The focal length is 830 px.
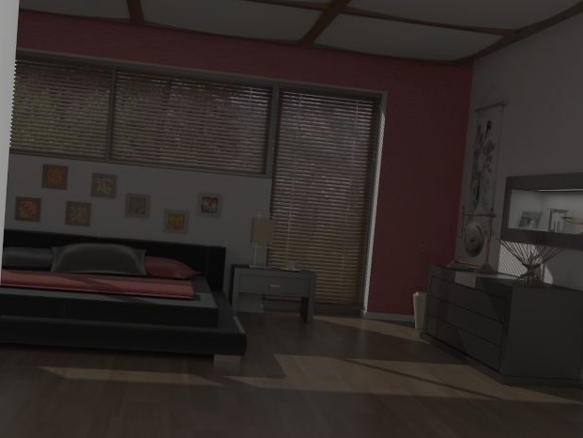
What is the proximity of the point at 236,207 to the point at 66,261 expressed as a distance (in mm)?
1638

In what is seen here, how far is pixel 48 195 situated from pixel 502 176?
3827 mm

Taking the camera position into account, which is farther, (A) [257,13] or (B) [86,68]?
(B) [86,68]

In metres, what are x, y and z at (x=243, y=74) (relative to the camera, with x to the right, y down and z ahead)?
(-0.42, -1.28, 7.51)

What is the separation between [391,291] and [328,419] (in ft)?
13.1

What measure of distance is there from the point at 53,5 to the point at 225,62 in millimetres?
1592

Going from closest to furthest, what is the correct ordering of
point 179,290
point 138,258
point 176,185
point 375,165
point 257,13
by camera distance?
point 179,290
point 257,13
point 138,258
point 176,185
point 375,165

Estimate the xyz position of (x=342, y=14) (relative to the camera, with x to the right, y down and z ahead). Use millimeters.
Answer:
(369, -1473, 6095)

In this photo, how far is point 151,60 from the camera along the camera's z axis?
738 centimetres

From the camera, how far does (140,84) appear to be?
755 cm

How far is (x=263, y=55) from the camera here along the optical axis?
7510 millimetres

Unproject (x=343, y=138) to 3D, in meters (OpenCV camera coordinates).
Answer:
(0.48, -0.75, 7.82)

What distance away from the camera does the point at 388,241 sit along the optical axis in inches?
304

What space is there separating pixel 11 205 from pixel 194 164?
1621 mm

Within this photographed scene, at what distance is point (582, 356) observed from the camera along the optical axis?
523cm

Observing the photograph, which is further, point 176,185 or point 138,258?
point 176,185

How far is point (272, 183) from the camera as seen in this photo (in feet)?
25.4

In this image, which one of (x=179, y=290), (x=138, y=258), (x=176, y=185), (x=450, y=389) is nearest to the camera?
(x=450, y=389)

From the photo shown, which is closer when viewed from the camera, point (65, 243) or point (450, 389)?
point (450, 389)

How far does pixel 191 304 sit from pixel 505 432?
2181mm

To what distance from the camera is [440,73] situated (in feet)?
25.4

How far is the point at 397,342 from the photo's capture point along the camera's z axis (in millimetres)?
6385

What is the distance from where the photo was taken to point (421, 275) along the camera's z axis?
7772 mm
